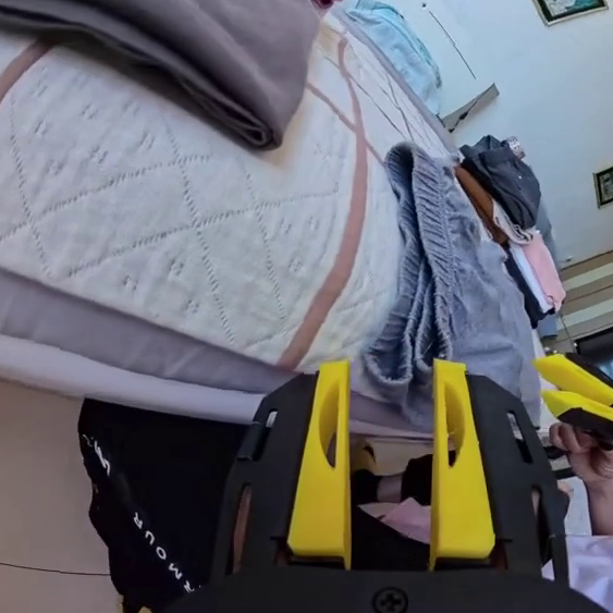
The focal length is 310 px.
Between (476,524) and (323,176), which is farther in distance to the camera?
(323,176)

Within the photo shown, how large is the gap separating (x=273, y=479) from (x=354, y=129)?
29.5 centimetres

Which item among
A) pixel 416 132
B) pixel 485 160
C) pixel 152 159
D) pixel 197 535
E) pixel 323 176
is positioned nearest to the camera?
pixel 152 159

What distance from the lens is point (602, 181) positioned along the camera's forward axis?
7.804 ft

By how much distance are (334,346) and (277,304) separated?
0.055 meters

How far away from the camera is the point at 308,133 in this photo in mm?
207

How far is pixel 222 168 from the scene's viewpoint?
155mm

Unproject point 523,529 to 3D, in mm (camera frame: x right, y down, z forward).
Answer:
(48, 50, 44)

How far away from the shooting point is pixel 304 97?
22.3 centimetres

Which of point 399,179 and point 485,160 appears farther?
point 485,160

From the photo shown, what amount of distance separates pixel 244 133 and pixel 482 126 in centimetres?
314.2

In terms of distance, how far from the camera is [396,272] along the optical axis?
240 millimetres

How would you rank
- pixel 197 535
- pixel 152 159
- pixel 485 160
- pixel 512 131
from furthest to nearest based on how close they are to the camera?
pixel 512 131, pixel 485 160, pixel 197 535, pixel 152 159

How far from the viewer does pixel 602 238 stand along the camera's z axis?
3099 mm

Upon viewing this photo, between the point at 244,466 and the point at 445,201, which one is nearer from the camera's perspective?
the point at 244,466

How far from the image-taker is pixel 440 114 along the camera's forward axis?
219.7 centimetres

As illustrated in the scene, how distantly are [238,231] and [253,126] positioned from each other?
55mm

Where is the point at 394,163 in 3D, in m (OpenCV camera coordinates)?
(0.081, -0.147, 0.289)

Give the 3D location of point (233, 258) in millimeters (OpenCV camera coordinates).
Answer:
(-40, -26, 167)

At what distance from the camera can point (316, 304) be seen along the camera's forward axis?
20.0cm

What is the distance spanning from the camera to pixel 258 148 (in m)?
0.169

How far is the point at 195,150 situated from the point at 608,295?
17.784 feet

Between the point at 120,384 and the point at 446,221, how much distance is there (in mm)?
304
